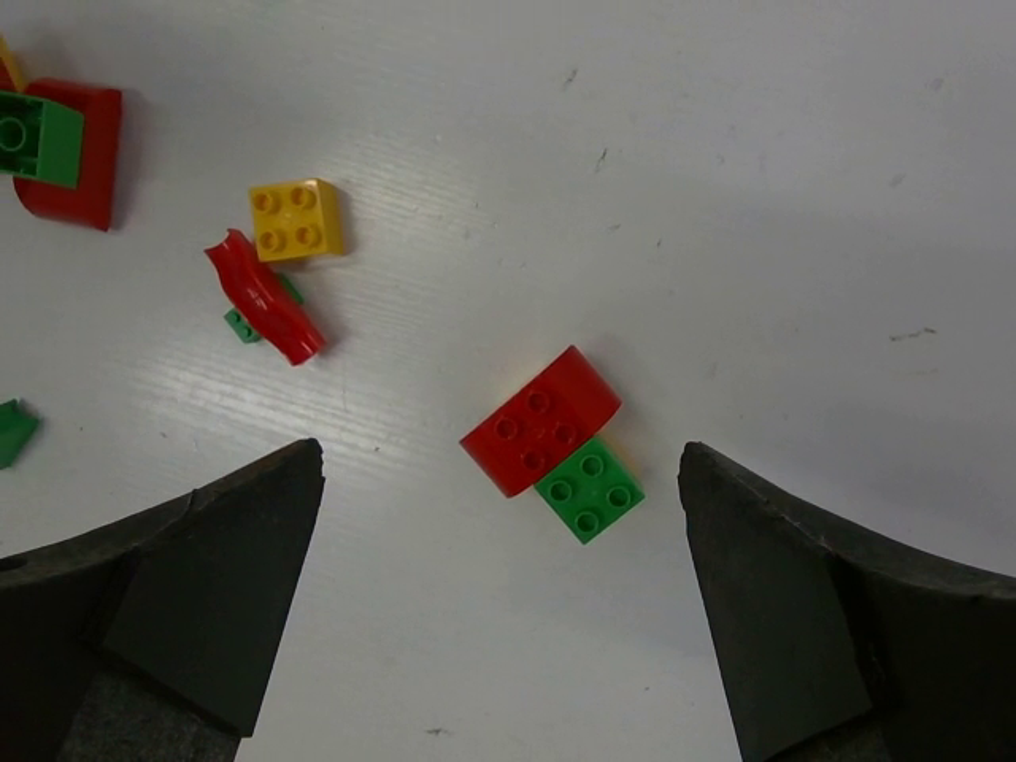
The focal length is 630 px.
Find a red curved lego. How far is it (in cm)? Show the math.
Pixel: (251, 286)
Edges: (220, 245), (307, 359)
Apparent size = √((307 − 220)² + (359 − 245)²) = 143 px
Physical size ≈ 6.1 cm
Depth = focal length × physical size ÷ apparent size = 630 × 6.1 ÷ 143 = 26.9 cm
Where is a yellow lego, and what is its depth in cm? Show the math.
Pixel: (297, 223)
Edges: (254, 225), (339, 214)
Apparent size = √((339 − 254)² + (225 − 214)²) = 86 px
Physical size ≈ 3.5 cm
Depth = focal length × physical size ÷ apparent size = 630 × 3.5 ÷ 86 = 25.6 cm
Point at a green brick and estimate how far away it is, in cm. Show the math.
Pixel: (591, 491)
Edges: (559, 517), (621, 465)
Apparent size = √((621 − 559)² + (517 − 465)²) = 81 px
Physical size ≈ 3.2 cm
Depth = focal length × physical size ÷ apparent size = 630 × 3.2 ÷ 81 = 24.9 cm
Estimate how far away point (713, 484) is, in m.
0.124
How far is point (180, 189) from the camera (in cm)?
28.4
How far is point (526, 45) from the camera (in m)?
0.262
